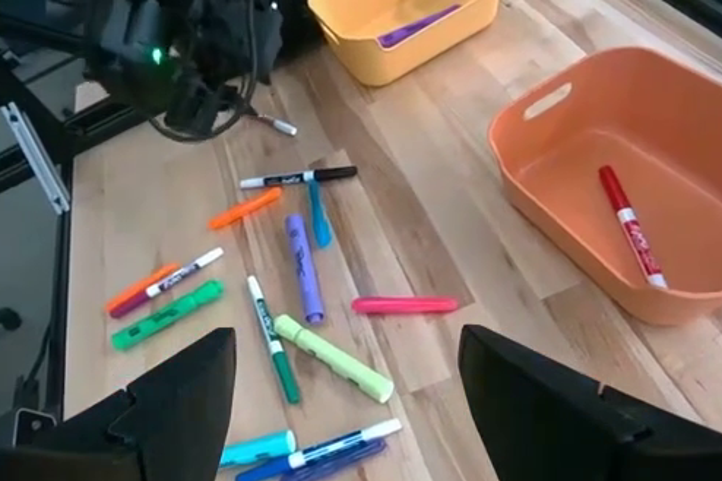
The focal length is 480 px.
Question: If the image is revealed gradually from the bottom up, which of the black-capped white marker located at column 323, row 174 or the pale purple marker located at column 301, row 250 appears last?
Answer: The black-capped white marker.

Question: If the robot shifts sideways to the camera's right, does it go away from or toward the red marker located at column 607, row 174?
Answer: Toward.

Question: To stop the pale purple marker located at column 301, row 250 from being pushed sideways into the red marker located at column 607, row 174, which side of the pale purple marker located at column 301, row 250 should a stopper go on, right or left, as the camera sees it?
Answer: Right.

